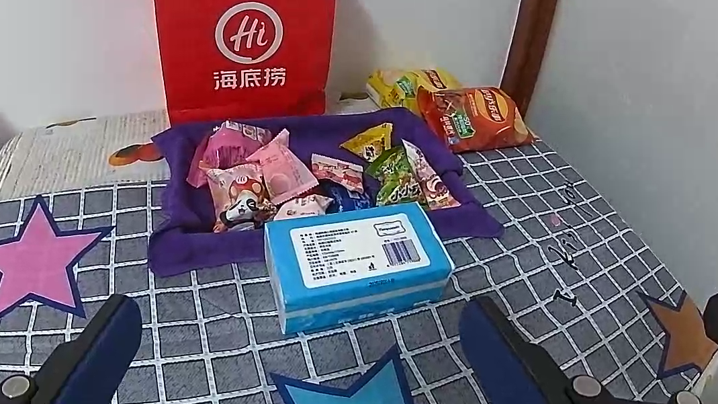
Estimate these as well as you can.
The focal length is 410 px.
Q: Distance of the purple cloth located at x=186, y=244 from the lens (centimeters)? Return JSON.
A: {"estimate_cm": 38}
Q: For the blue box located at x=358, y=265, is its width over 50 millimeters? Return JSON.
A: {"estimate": true}
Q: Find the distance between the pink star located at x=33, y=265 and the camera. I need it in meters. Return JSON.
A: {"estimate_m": 0.37}
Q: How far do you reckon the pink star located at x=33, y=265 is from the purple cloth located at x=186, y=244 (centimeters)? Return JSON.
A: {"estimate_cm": 18}
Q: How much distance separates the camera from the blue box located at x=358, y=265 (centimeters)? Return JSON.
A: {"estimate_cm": 34}
